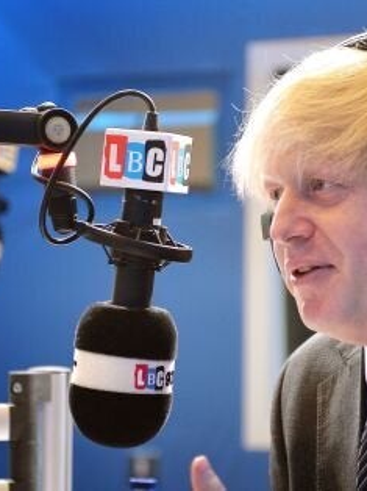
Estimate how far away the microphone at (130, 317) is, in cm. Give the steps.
Edge pixels: (144, 190), (117, 448)
True size across the line of sight ~ 23.4 cm
Apparent size = sqrt((144 - 117)**2 + (448 - 190)**2) = 259 px
Focal length ~ 1380 px
Distance from the camera = focal length * true size / apparent size = 1380 * 23.4 / 259 = 124.7 cm
